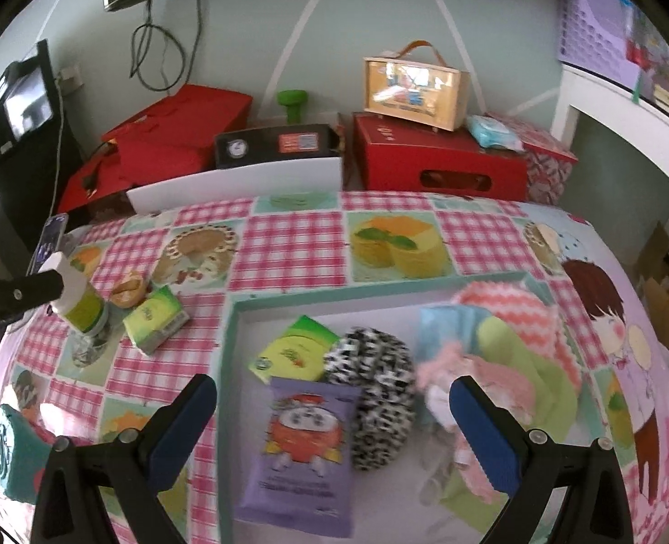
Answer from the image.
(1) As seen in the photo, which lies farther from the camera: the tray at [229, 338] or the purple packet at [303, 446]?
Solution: the tray
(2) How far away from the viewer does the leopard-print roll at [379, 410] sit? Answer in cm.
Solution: roughly 15.2 cm
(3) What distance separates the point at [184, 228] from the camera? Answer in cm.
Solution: roughly 35.5 cm
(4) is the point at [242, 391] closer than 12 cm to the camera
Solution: no
